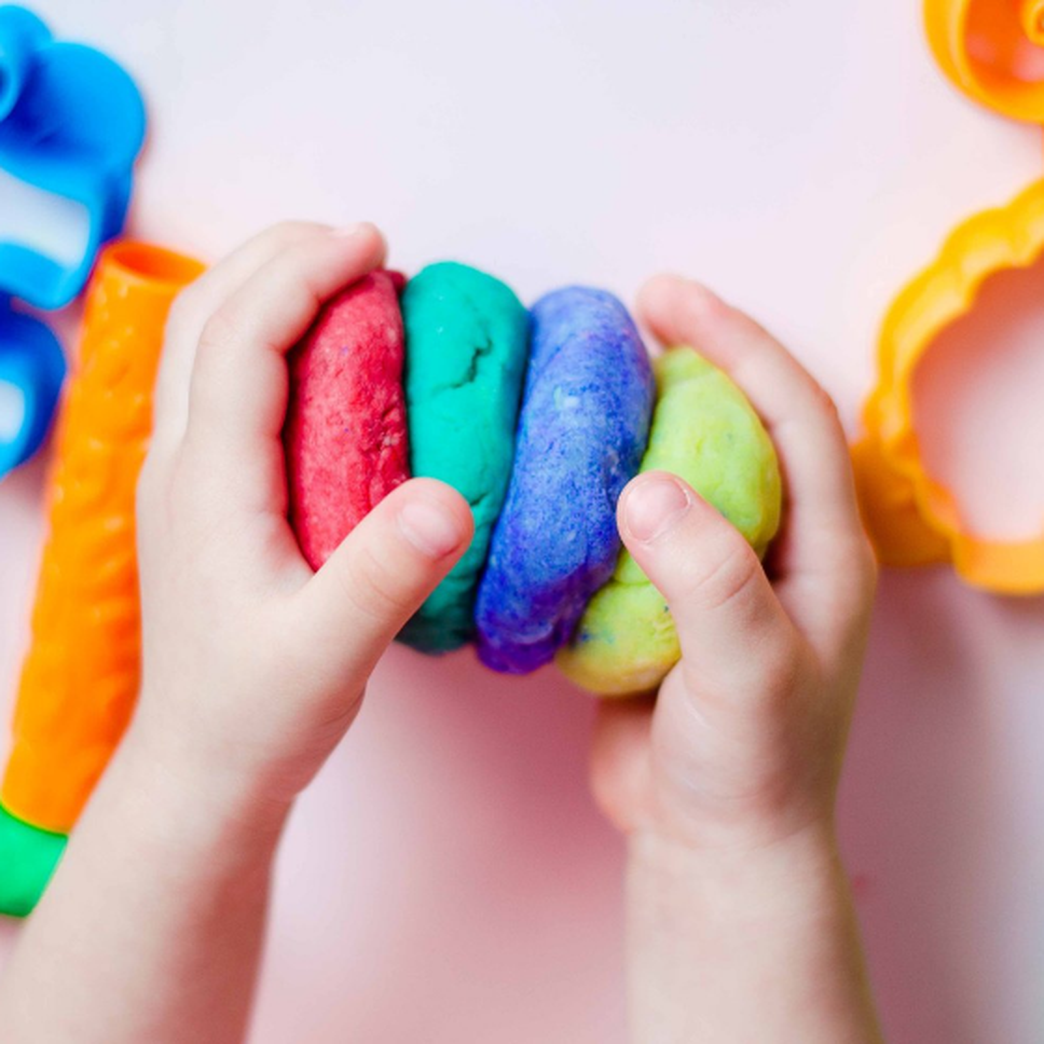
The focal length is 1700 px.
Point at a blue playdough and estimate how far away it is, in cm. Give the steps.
Pixel: (565, 478)
Opposite edges: (521, 672), (606, 295)
Apparent size = √((606 - 521)² + (672 - 295)²) = 386 px
Physical size ≈ 6.2 cm
Depth = focal length · physical size / apparent size = 1700 · 6.2 / 386 = 27.3 cm
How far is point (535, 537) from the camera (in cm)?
27.0
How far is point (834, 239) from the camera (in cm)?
33.7
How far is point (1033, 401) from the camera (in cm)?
34.1
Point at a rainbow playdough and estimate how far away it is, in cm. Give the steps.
Pixel: (541, 465)
Opposite edges: (329, 308), (761, 550)
Apparent size = √((761 - 329)² + (550 - 308)²) = 495 px
Physical size ≈ 8.1 cm
Depth = focal length · physical size / apparent size = 1700 · 8.1 / 495 = 27.8 cm
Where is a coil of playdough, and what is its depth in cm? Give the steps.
Pixel: (463, 420)
Opposite edges: (452, 647), (467, 267)
Apparent size = √((467 - 452)² + (647 - 267)²) = 380 px
Physical size ≈ 6.2 cm
Depth = focal length · physical size / apparent size = 1700 · 6.2 / 380 = 27.7 cm
